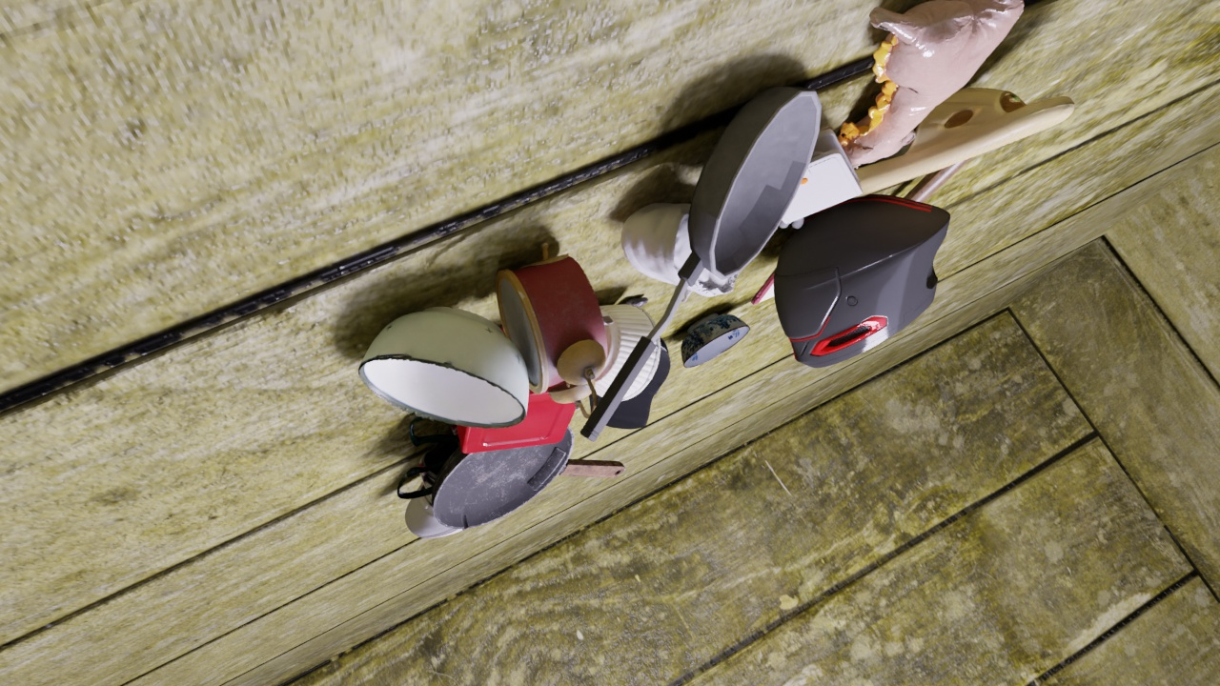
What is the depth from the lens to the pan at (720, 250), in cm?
76.3
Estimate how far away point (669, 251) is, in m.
0.867
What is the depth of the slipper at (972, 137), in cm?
96.8
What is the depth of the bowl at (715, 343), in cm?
131.3
